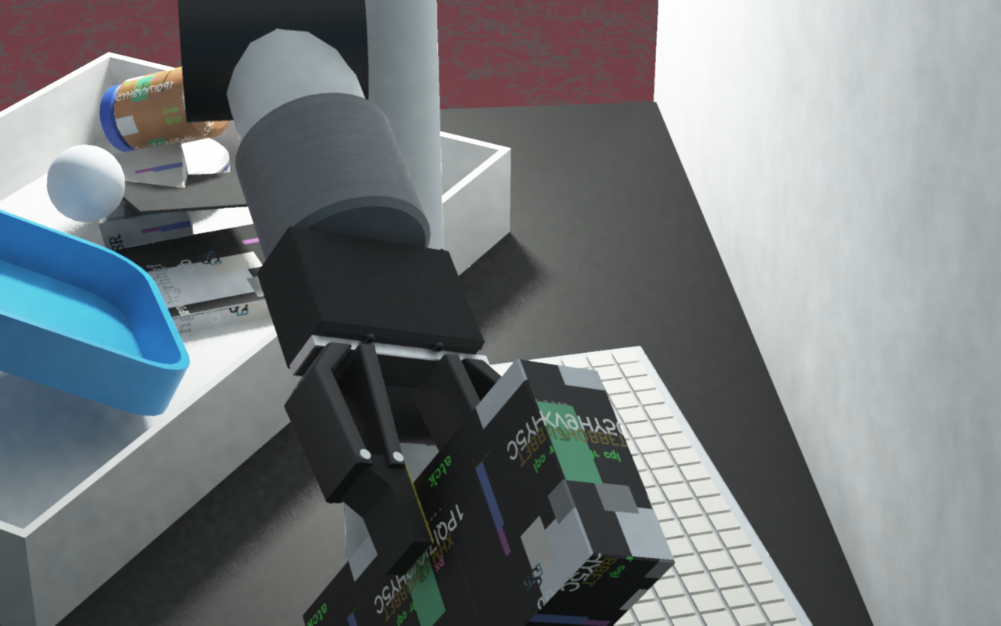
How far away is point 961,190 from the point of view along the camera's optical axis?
105.5 centimetres

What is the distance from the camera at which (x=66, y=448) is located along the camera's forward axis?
1.412m

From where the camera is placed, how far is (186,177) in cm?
166.1

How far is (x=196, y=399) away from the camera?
4.373 ft

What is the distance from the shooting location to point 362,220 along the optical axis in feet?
2.843

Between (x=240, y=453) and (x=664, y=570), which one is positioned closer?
(x=664, y=570)

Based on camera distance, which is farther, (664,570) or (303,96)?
(303,96)

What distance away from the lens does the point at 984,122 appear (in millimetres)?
1015

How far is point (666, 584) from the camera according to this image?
1264 millimetres

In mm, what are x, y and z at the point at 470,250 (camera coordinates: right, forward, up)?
(-24, 1641, 49)

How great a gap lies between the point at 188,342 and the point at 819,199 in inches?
19.18

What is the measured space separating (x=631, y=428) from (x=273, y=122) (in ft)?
1.903

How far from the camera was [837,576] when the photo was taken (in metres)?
1.300

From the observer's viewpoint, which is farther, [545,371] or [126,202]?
[126,202]

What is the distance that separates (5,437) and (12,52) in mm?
2464

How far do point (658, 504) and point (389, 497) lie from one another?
22.64 inches

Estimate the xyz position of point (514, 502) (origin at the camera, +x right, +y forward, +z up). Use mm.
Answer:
(5, 744, -68)
